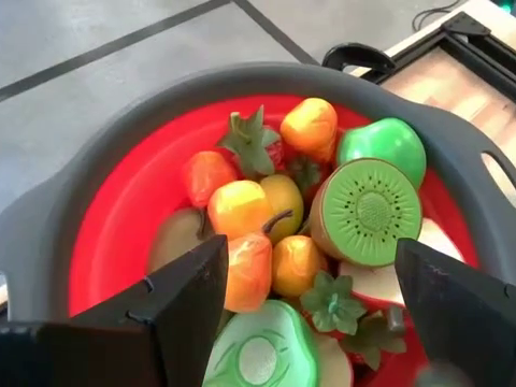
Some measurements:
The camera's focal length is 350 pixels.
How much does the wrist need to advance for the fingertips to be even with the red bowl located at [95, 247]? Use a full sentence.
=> The approach depth from the fingertips to the red bowl located at [95, 247] is about 3.8 cm.
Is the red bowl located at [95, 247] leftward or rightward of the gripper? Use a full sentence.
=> Relative to the gripper, the red bowl located at [95, 247] is on the left.
